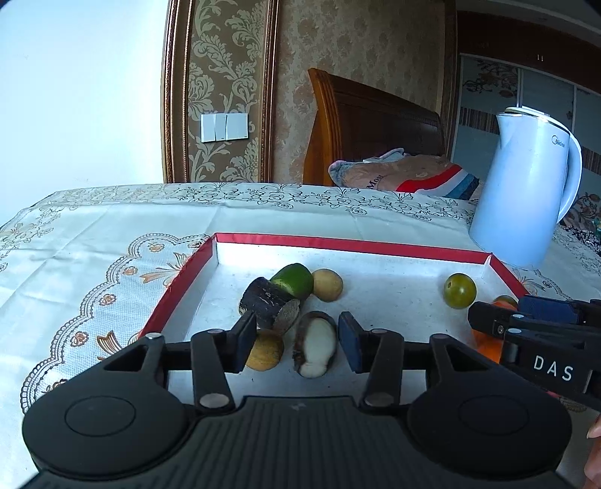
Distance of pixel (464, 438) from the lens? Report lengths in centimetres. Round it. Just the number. 4
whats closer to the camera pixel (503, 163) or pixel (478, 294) pixel (478, 294)
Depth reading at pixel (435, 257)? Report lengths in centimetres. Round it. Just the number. 28
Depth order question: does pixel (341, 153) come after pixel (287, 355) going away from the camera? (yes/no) Yes.
